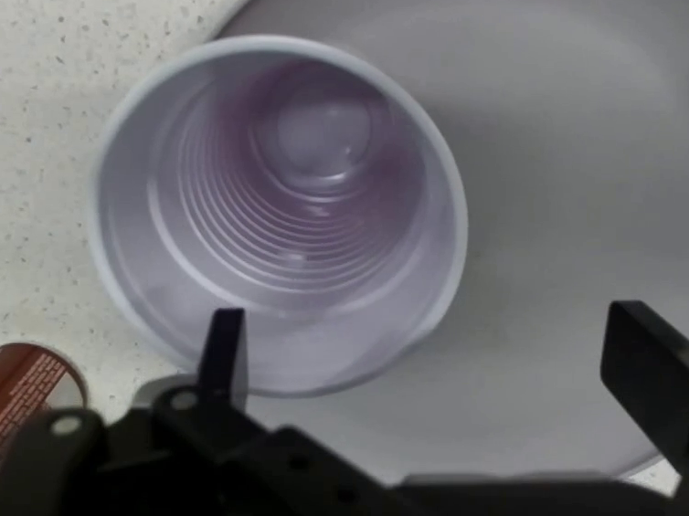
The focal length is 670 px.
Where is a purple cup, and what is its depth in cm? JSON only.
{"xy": [276, 205], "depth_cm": 26.8}
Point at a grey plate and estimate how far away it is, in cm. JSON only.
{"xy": [597, 66], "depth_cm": 24.7}
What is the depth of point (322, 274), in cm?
23.0
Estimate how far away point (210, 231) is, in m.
0.222
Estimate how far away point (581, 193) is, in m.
0.267
